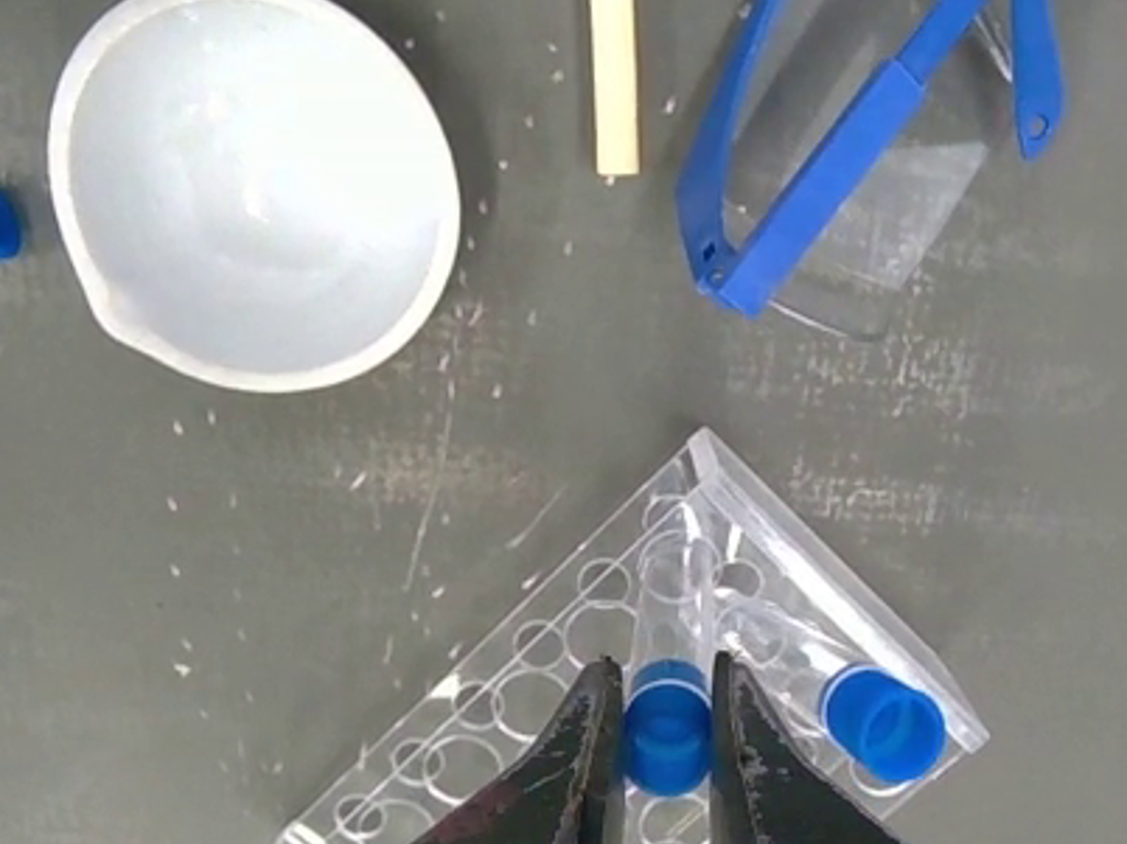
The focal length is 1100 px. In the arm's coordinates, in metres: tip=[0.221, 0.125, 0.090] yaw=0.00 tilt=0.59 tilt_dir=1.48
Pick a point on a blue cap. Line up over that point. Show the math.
Blue cap: pixel (665, 713)
Spot straight below the gripper: (673, 690)
Offset right in the picture ~ -0.001 m
Offset up in the picture ~ 0.001 m
Picture right, in the arm's axes = (cos(yaw), sin(yaw)) = (cos(0.00), sin(0.00)) = (1.000, 0.000)
Picture up, in the arm's axes = (-sin(yaw), cos(yaw)) = (0.000, 1.000)
Move = offset right * picture right + offset up * picture up = -0.001 * (1.000, 0.000) + 0.001 * (0.000, 1.000) = (-0.001, 0.001) m
Target = tip + move = (0.221, 0.125) + (-0.001, 0.001) = (0.220, 0.126) m
Length of the move = sqrt((-0.001)**2 + 0.001**2) = 0.001 m
Lined up before the move (within 0.02 m)? 0.001 < 0.02, so yes
